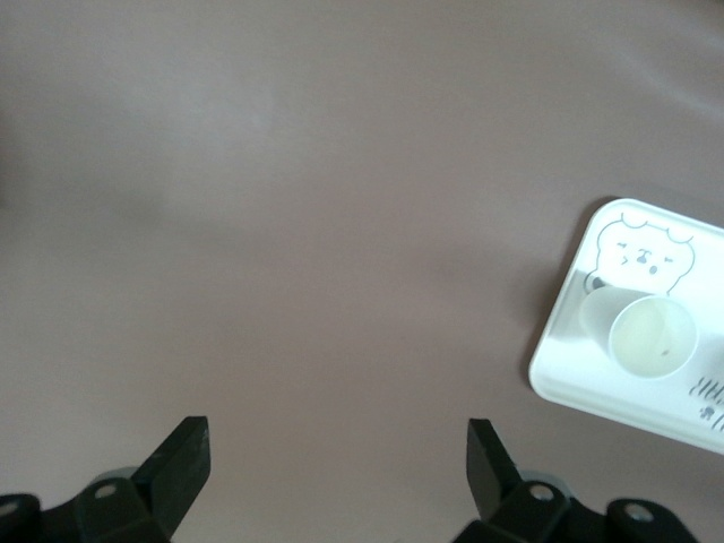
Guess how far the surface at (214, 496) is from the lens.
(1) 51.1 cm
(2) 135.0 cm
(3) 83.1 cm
(1) 51.1 cm
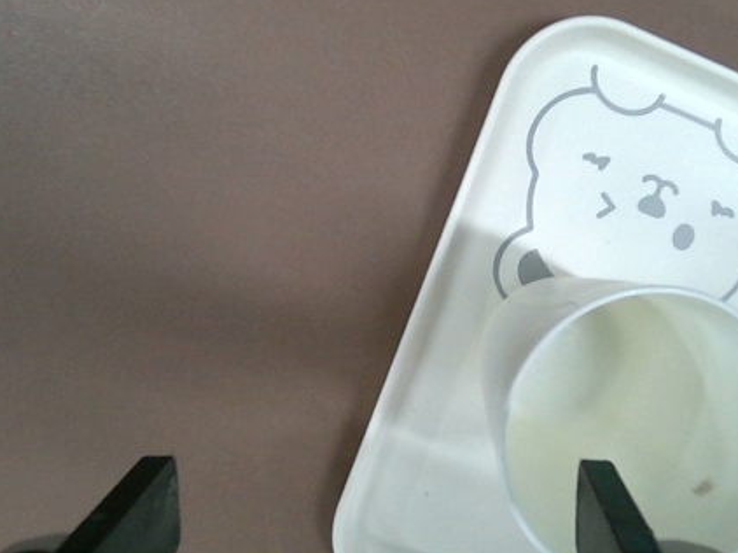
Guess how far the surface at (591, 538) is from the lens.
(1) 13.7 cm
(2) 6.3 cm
(1) 13.7 cm
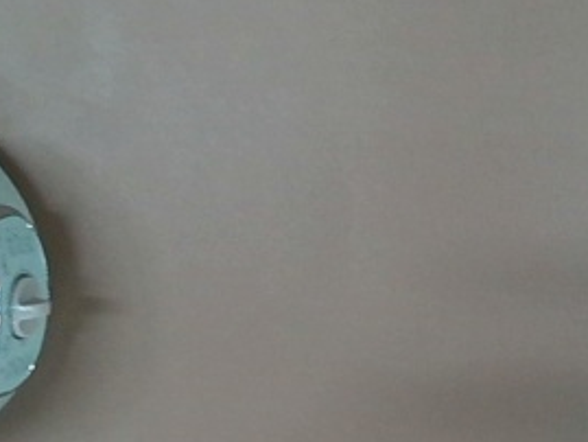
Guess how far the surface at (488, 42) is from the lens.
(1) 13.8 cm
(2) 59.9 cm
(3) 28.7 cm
(2) 59.9 cm
